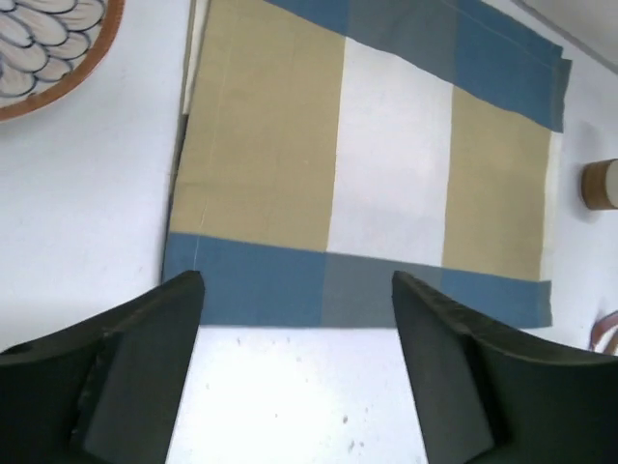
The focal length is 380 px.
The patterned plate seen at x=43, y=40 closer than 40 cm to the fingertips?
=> yes
